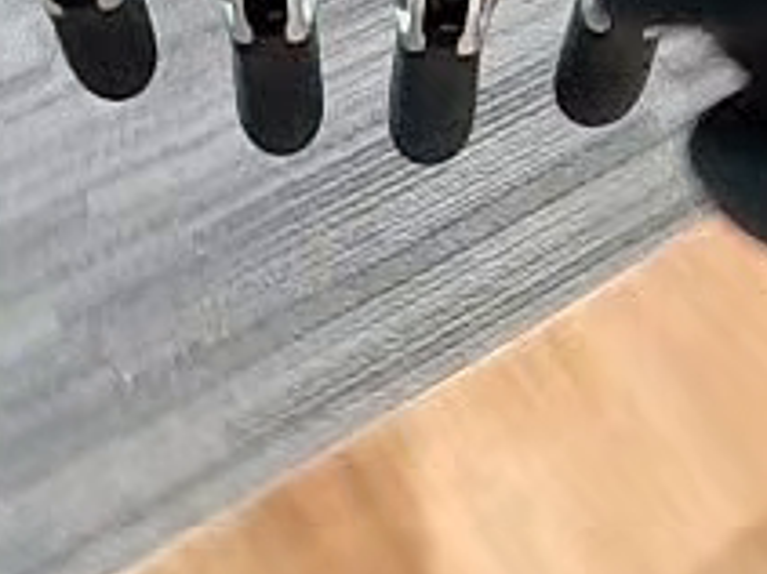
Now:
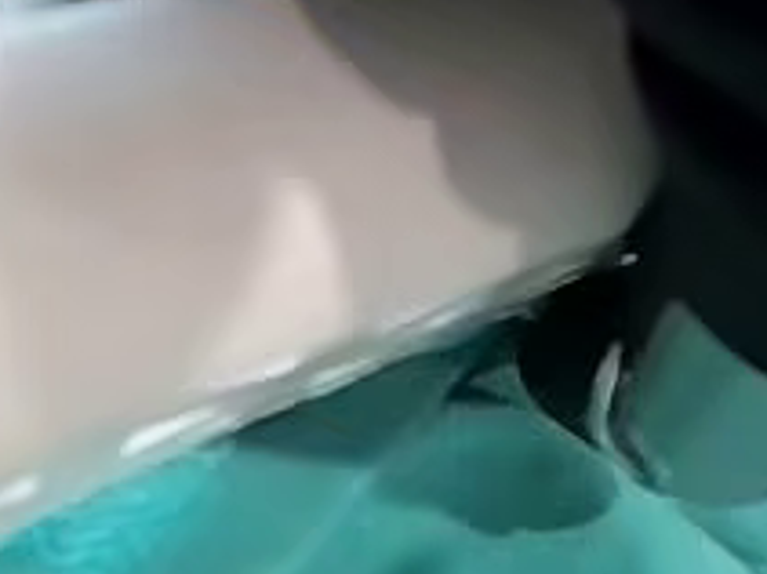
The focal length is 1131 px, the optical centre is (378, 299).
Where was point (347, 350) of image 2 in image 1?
out of view
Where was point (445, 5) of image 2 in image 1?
moved
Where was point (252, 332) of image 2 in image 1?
out of view
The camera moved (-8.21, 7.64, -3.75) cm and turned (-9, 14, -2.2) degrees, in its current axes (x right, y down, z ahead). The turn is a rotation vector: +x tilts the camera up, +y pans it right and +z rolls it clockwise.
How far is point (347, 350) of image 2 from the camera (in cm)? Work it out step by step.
In image 1: out of view, so can't triangulate
Estimated depth: about 8.9 cm
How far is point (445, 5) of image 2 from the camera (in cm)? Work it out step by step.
In image 1: it moved, so can't triangulate
Estimated depth: about 8.7 cm
